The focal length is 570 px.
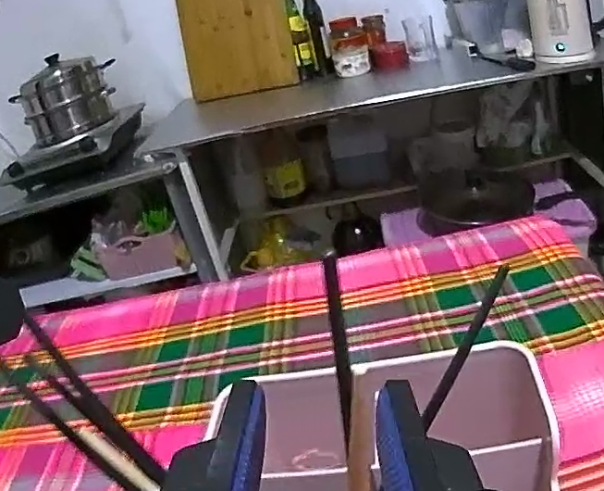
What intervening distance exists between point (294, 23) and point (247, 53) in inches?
6.12

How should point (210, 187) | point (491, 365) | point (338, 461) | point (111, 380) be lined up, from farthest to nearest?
point (210, 187), point (111, 380), point (338, 461), point (491, 365)

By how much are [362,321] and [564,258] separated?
0.217m

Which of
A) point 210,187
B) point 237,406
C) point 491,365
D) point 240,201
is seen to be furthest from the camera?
point 240,201

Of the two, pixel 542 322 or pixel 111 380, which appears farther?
pixel 111 380

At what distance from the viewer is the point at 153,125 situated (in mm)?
1613

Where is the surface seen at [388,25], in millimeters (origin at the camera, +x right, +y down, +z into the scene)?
(243, -628, 1533)

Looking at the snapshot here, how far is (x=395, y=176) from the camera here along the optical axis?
1.594 metres

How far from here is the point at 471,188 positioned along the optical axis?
1400 millimetres

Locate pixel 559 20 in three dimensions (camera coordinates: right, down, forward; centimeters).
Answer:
(55.7, -49.3, 108.5)

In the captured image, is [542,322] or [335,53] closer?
[542,322]

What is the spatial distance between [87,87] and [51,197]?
0.309 m

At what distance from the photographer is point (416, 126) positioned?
157.5 cm

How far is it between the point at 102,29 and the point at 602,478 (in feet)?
5.571

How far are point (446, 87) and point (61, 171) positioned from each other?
0.920 m

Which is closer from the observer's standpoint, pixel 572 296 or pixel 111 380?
pixel 572 296

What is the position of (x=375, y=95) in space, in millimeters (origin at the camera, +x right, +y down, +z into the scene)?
(160, -327, 1211)

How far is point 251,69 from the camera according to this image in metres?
1.544

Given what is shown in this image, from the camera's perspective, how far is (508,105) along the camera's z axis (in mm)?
1413

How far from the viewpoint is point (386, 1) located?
150.4 centimetres

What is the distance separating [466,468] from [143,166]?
4.149ft

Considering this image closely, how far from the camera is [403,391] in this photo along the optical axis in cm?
11.6

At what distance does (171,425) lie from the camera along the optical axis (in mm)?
460
